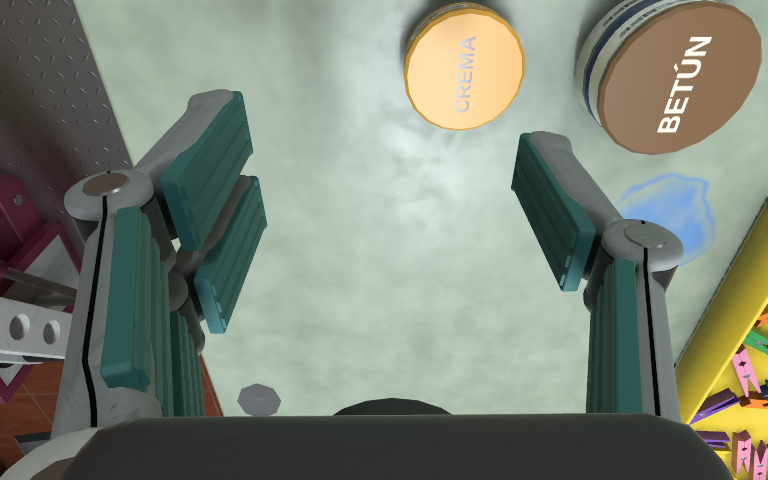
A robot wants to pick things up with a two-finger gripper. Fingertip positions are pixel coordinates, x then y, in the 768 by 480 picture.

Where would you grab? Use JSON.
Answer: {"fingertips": [[390, 100], [534, 24]]}

